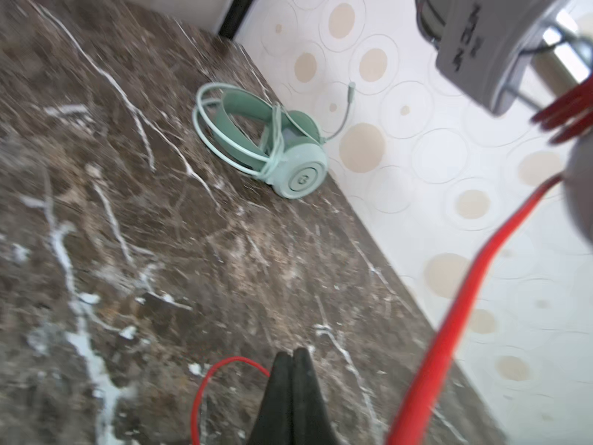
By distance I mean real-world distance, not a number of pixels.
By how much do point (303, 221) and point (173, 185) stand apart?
0.223m

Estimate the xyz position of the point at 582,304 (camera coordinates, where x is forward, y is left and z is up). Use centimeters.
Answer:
(46.6, -52.6, -14.0)

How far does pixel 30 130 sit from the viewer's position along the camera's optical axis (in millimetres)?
220

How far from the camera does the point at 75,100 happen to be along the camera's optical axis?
26.2cm

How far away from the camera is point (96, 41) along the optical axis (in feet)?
1.049

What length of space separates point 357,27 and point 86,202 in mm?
565

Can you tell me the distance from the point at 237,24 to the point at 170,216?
583 mm

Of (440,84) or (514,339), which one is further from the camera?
(514,339)

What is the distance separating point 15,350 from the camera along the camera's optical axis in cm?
15.6

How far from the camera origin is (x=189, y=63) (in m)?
0.439

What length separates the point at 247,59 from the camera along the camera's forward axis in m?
0.622

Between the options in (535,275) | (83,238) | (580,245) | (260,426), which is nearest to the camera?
(260,426)

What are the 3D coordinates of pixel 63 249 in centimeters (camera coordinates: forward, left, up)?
(19.6, 18.6, -2.0)

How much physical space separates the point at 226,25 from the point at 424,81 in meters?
0.494

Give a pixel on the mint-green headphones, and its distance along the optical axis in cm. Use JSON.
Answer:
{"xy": [284, 154], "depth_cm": 37.0}

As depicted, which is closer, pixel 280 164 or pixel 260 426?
pixel 260 426

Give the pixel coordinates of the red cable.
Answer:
(214, 370)

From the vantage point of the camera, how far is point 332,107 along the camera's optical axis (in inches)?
23.10

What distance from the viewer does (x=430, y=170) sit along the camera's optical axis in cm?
52.9
